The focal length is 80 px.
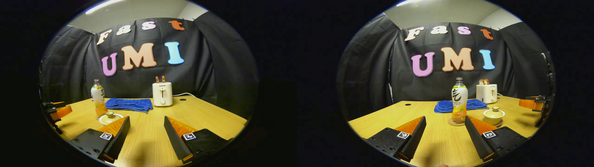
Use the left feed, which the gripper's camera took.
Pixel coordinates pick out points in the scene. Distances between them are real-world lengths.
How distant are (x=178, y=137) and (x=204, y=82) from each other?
765 mm

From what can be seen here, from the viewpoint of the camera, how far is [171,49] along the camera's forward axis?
2.329 ft

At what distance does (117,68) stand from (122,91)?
360 millimetres

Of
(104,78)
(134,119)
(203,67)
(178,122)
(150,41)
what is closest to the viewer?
(178,122)

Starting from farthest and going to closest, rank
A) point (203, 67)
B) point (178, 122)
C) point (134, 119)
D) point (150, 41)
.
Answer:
point (150, 41)
point (203, 67)
point (134, 119)
point (178, 122)

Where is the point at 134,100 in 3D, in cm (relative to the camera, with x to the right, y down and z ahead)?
(-11.0, 12.8, 53.8)

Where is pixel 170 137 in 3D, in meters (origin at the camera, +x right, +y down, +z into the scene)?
(0.034, 0.093, 0.086)

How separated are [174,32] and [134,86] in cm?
97.3

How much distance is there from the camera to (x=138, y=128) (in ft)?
0.782

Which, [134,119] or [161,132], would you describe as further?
[134,119]

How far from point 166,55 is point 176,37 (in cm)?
32.9

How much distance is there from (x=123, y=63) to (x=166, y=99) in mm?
746

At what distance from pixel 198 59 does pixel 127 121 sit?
84.4 cm

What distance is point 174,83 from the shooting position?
0.706 meters

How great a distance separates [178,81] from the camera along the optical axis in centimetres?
69.2

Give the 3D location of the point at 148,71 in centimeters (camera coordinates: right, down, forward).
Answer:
(-0.8, -17.5, 81.1)

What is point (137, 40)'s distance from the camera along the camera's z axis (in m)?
0.828

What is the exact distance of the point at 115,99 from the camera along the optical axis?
1.756ft

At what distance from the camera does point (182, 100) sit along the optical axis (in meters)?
0.551

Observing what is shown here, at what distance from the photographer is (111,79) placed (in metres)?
0.922

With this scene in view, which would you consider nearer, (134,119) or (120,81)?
(134,119)

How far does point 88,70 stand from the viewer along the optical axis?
1.032 m
